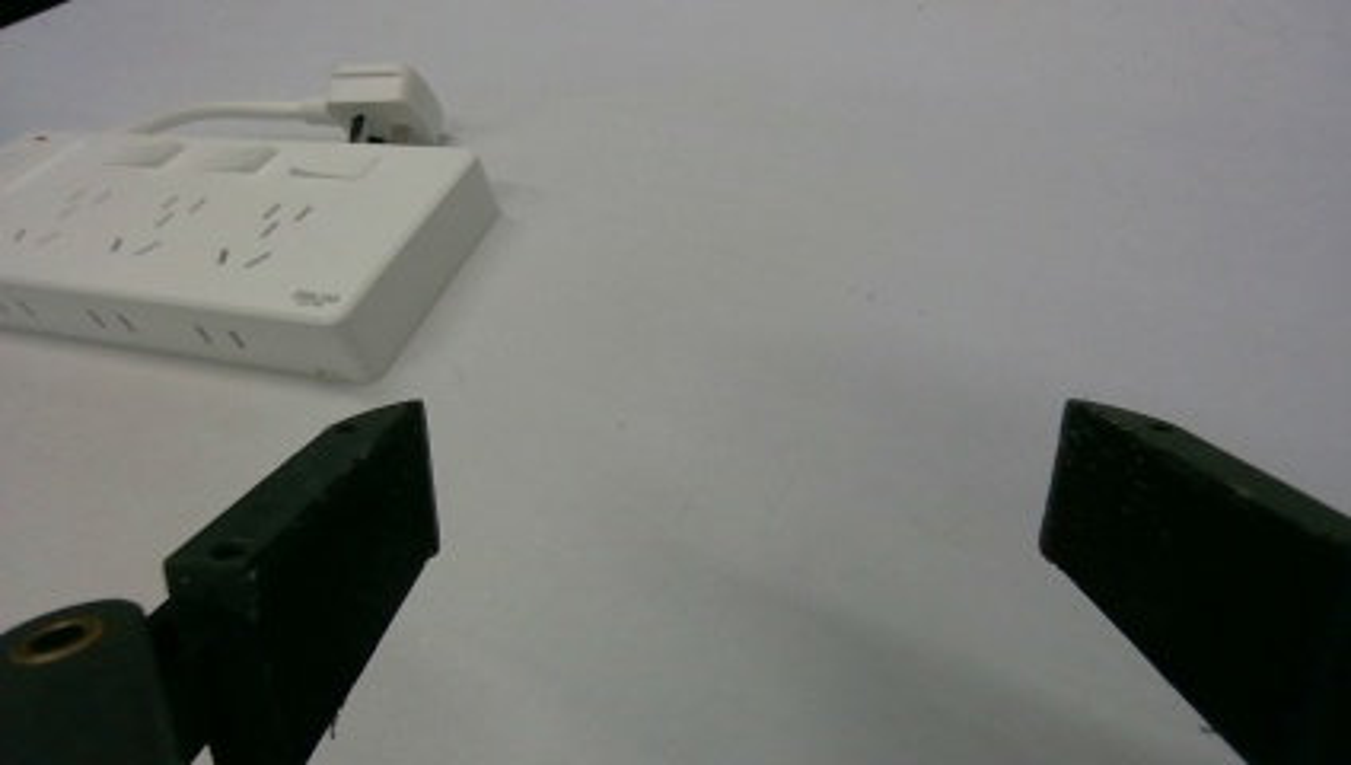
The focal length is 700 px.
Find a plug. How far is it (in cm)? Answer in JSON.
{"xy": [380, 100], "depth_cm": 25.5}
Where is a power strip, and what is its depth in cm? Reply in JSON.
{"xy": [259, 253], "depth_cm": 20.6}
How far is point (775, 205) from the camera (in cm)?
23.1
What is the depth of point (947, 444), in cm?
16.1
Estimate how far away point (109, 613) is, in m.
0.06
